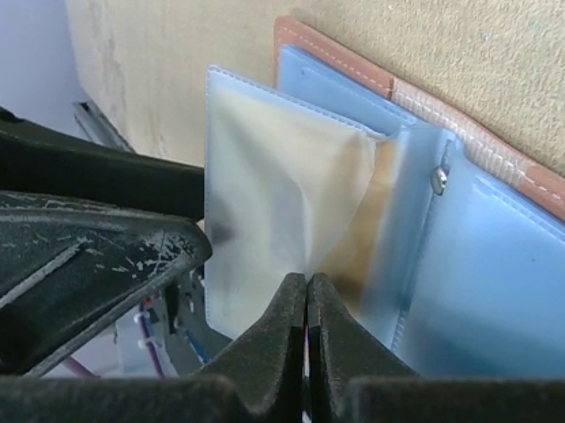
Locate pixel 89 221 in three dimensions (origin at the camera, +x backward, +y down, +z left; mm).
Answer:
(-147, 3, 52)

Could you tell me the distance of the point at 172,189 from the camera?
0.592 feet

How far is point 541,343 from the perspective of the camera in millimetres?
100

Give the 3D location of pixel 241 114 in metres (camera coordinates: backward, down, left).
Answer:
(-0.137, -0.024, 0.010)

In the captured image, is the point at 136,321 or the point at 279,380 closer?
the point at 279,380

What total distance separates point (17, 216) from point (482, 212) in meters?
0.117

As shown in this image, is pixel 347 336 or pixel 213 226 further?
pixel 213 226

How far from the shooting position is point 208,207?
15.9cm

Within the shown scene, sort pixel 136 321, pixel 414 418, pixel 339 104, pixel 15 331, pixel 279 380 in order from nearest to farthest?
pixel 414 418, pixel 279 380, pixel 339 104, pixel 15 331, pixel 136 321

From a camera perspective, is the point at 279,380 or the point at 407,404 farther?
the point at 279,380

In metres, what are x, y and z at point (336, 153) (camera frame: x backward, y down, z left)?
(-0.128, -0.014, -0.013)

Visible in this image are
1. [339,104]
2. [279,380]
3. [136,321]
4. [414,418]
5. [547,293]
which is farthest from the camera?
[136,321]

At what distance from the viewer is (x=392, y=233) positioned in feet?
0.422

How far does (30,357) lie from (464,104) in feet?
0.473

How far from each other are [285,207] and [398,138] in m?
0.038

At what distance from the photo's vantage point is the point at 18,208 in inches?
5.69

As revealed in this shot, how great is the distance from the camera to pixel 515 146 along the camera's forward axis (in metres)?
0.102

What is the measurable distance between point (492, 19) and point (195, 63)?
183 millimetres

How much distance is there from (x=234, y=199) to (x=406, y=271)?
0.170ft

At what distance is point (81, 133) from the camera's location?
0.675m

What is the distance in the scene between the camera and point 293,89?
0.162 metres

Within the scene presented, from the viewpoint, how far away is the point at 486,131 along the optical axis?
0.352ft

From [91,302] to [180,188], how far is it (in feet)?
0.151
